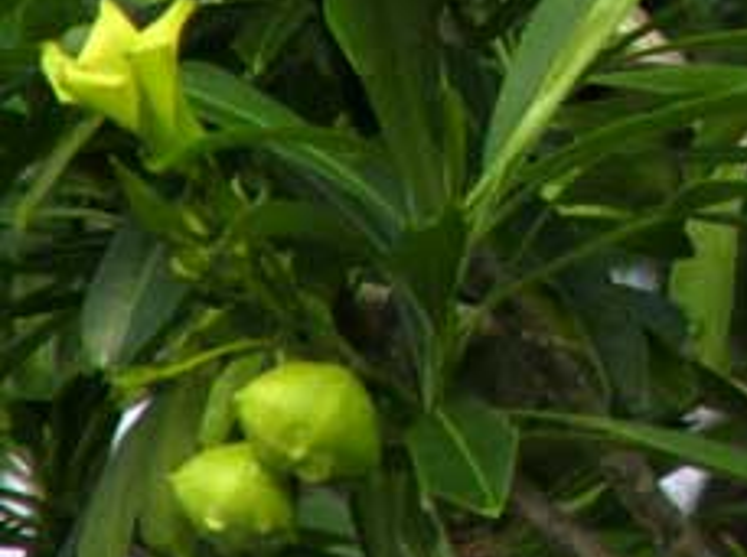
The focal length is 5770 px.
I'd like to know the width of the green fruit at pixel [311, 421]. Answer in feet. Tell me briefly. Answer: Just about 0.1 ft.
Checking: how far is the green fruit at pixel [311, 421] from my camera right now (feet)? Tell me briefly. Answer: Estimated at 4.2 ft.
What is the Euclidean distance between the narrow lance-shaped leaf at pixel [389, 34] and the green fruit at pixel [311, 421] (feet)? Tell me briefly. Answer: Roughly 0.3 ft in a straight line.
